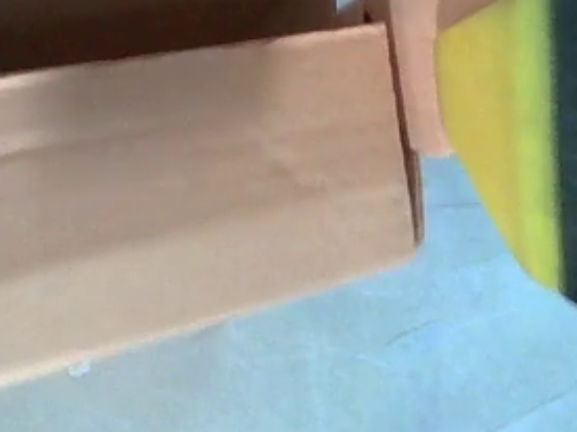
**Question:** If you measured straight from point 19,213 to point 329,243 with a ruler, what would you get, in millimeters? Reply in plain English.
**Answer:** The distance separating point 19,213 and point 329,243 is roughly 40 millimetres.

**Question:** distance camera point 19,213
Measure in millimeters. Reply in plain English.
**Answer:** Point 19,213 is at a depth of 96 millimetres.

**Question:** Identify the one closer to the camera: point 195,124 or point 241,337. Reply in plain English.
**Answer:** Of point 241,337 and point 195,124, the one nearer the lens is point 195,124.

**Question:** Which one is more distant from the lens: point 239,357 or point 329,243? Reply in plain English.
**Answer:** Ranking point 239,357 and point 329,243 by depth, the farther comes out as point 239,357.

**Question:** What's the distance from my viewpoint to point 279,268, in millimeters? Reply in plain English.
**Answer:** The distance between the lens and point 279,268 is 112 millimetres.

**Question:** depth from camera for point 460,389
Measure in millimeters. Reply in plain English.
**Answer:** From where the picture was taken, point 460,389 is about 236 millimetres away.

